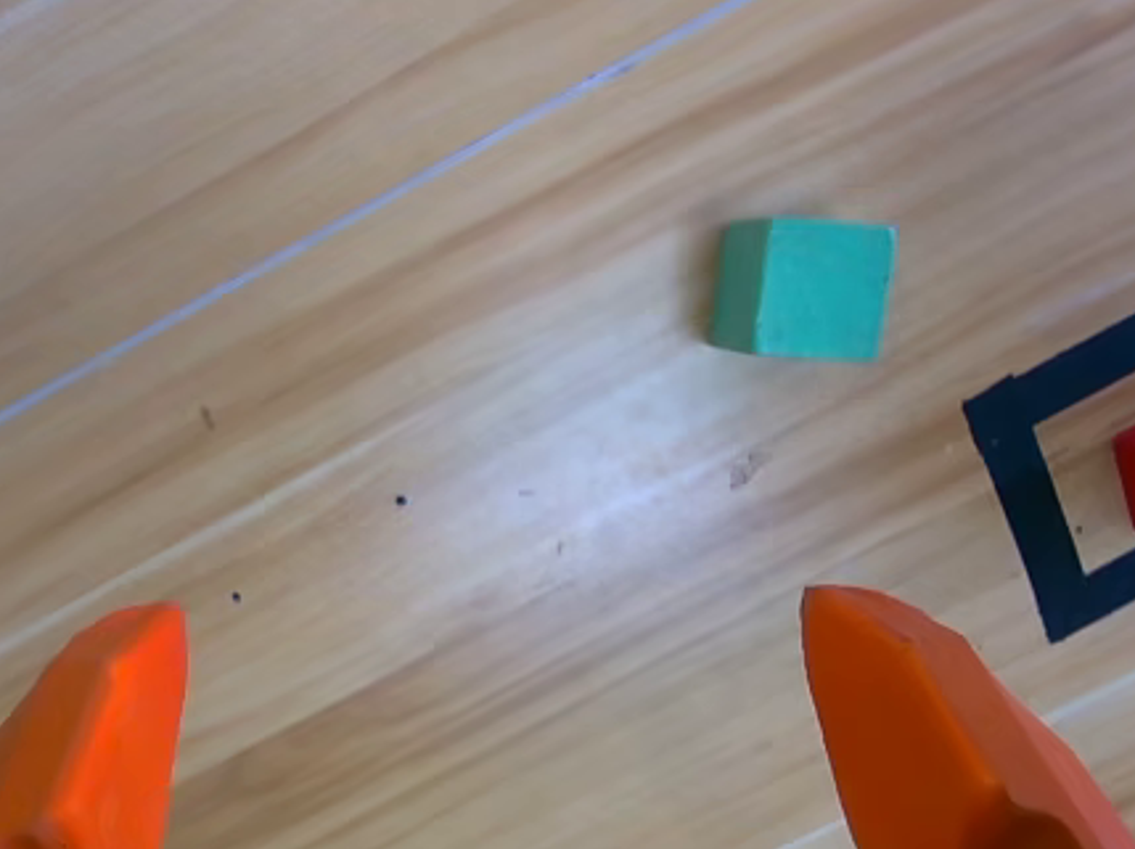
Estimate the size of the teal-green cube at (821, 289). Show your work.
True size ≈ 5.0 cm
Endpoints: (721, 279), (887, 297)
Apparent size = √((887 − 721)² + (297 − 279)²) = 167 px
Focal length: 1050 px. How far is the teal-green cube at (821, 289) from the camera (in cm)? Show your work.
Depth = focal length × true size / apparent size = 1050 × 5.0 / 167 = 31.4 cm
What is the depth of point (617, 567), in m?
0.371
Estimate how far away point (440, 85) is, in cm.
32.3
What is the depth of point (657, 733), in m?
0.390
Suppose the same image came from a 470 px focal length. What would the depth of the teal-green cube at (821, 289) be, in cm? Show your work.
Depth = focal length × true size / apparent size = 470 × 5.0 / 167 = 14.1 cm
